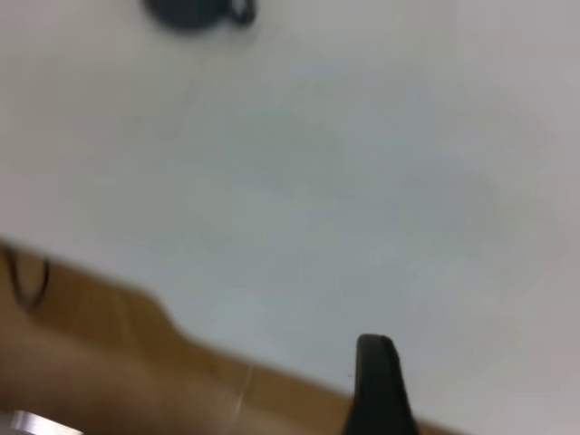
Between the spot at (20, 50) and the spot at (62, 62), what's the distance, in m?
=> 0.045 meters
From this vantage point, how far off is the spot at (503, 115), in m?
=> 0.529 meters
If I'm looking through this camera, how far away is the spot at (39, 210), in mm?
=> 482 millimeters
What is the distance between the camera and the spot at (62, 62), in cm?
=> 53.3 centimeters
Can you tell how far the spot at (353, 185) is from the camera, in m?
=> 0.501 meters
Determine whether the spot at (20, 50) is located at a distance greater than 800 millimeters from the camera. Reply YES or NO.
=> NO
